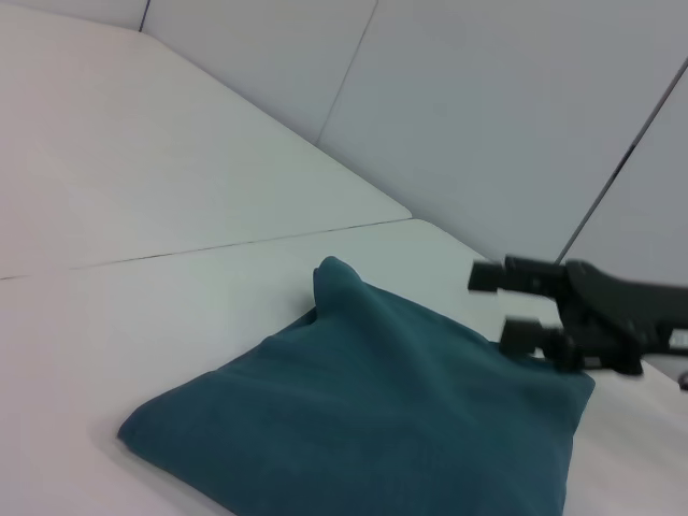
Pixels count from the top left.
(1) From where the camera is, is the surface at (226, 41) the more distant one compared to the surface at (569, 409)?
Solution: yes
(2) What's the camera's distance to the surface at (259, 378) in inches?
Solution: From where the picture was taken, the surface at (259, 378) is about 16.4 inches away.
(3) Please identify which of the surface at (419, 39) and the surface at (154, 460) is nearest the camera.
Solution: From the camera's viewpoint, the closer of the surface at (419, 39) and the surface at (154, 460) is the surface at (154, 460).
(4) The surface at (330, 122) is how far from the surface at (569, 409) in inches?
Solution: The surface at (569, 409) and the surface at (330, 122) sit about 23.3 inches from each other.
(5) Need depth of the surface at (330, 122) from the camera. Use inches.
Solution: The range from the camera to the surface at (330, 122) is 38.1 inches.
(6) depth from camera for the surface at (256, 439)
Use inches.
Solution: As far as I can tell, the surface at (256, 439) is 14.5 inches from the camera.
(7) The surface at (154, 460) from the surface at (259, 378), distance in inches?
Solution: The distance separating the surface at (154, 460) and the surface at (259, 378) is roughly 4.0 inches.
